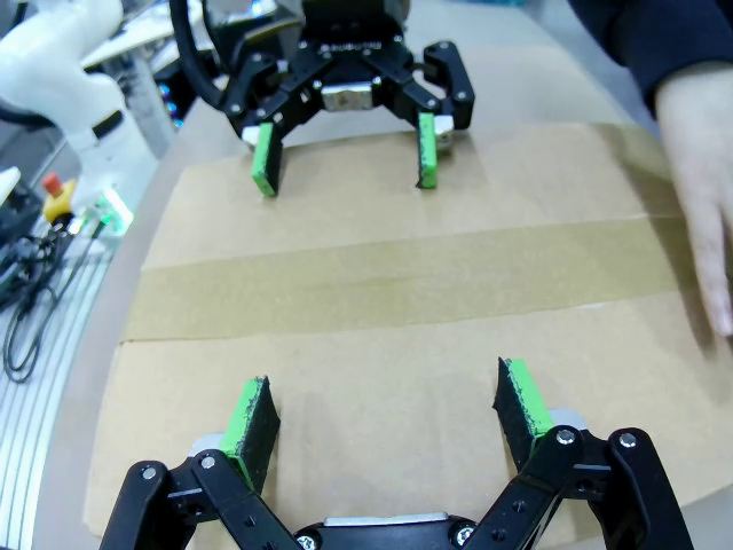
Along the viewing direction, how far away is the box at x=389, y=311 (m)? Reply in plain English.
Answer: Somewhere near 0.175 m.
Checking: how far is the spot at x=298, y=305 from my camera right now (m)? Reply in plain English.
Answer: The depth is 0.185 m.
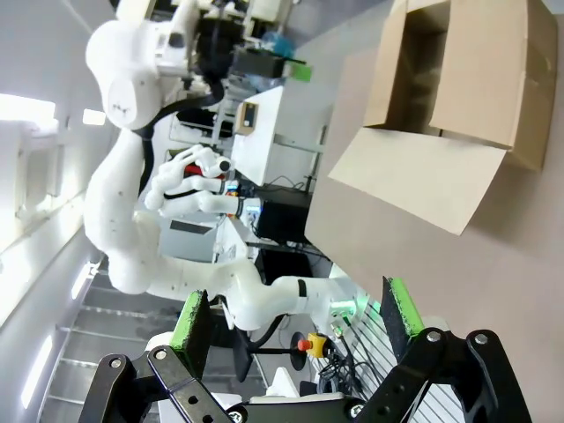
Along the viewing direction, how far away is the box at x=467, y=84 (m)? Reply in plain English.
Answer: Somewhere near 0.335 m.
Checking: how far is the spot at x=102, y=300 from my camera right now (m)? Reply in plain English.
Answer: The depth is 4.002 m.
